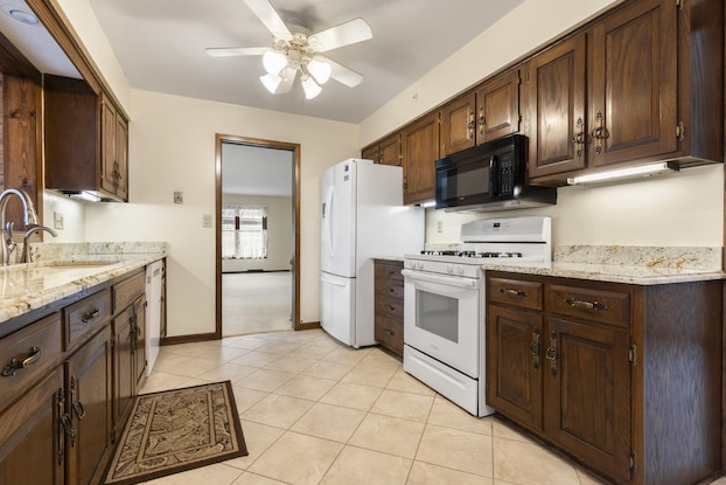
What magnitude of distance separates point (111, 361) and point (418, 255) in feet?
6.07

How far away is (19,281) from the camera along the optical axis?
1130 millimetres

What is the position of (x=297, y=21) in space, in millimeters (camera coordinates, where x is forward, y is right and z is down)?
(2249, -419, -1398)

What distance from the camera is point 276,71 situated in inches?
88.7

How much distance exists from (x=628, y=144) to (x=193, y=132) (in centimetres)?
351

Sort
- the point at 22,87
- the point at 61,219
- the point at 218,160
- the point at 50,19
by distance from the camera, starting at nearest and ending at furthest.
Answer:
the point at 50,19
the point at 22,87
the point at 61,219
the point at 218,160

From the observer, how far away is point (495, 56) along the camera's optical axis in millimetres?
2304

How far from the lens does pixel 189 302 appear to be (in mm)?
3477

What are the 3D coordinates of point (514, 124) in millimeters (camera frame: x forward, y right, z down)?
(2221, 941, -734)

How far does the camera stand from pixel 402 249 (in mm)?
3463

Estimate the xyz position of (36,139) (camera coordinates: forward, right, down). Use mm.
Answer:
(2204, -2045, -644)

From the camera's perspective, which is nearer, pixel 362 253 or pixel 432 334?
pixel 432 334

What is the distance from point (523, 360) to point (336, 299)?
1997 millimetres

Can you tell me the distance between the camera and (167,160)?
342 cm

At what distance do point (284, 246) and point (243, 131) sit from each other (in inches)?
288

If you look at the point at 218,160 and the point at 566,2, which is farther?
the point at 218,160

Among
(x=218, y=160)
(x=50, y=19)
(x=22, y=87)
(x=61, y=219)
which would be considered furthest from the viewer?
(x=218, y=160)

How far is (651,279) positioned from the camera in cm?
128

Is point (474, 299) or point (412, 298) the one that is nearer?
point (474, 299)

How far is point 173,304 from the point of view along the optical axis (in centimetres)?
342

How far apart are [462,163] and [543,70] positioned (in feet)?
2.45

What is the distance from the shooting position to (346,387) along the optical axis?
95.6 inches

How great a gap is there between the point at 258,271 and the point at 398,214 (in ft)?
26.1
